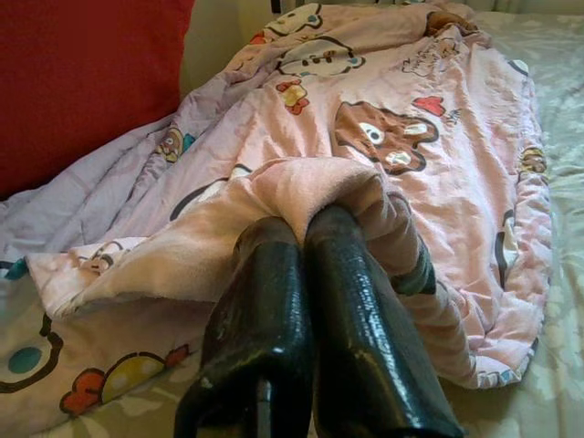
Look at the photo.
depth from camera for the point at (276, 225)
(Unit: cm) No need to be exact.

8

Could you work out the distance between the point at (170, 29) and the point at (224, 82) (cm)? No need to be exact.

18

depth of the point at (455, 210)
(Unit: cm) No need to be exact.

52

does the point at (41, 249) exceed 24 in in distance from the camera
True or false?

False.

